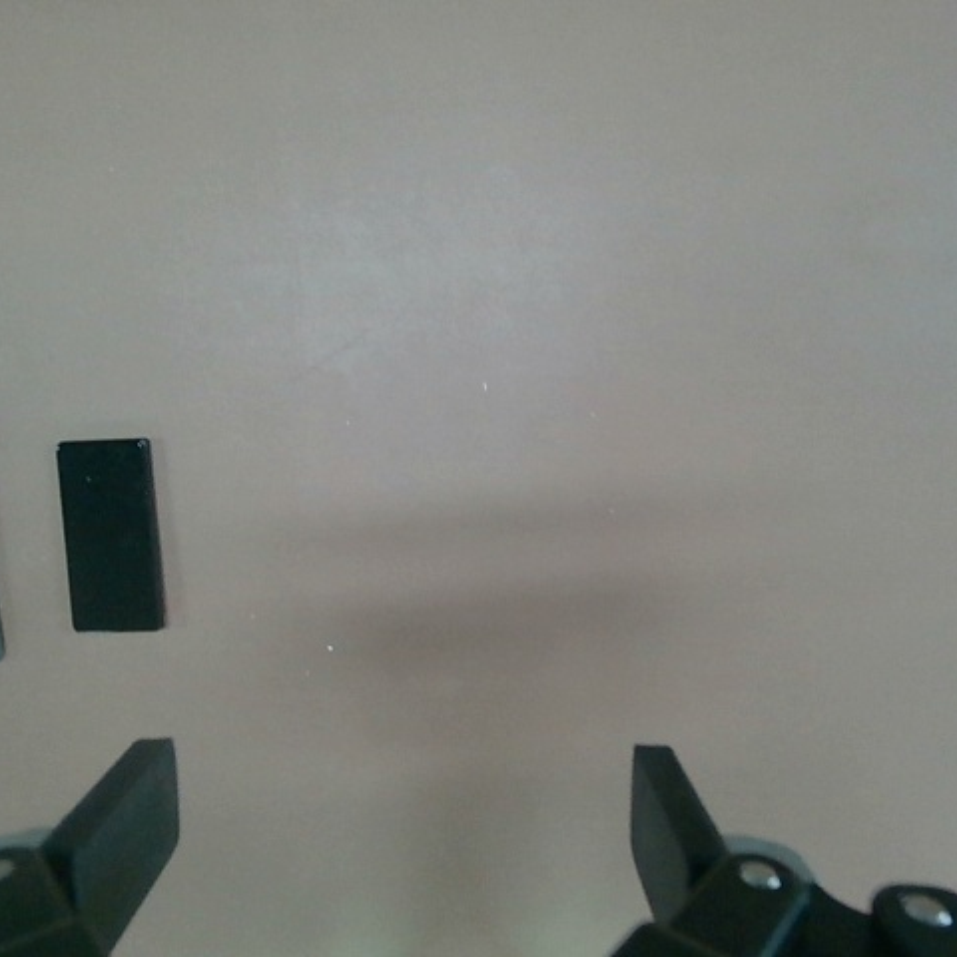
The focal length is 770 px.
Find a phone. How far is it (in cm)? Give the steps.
Position in the image: (106, 473)
Endpoints: (103, 442), (119, 631)
Apparent size = sqrt((119 - 103)^2 + (631 - 442)^2) = 190 px
True size: about 15.5 cm
Distance = focal length * true size / apparent size = 770 * 15.5 / 190 = 62.8 cm
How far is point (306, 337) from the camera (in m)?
0.606
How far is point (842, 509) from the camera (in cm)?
63.6
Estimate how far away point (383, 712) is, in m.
0.650
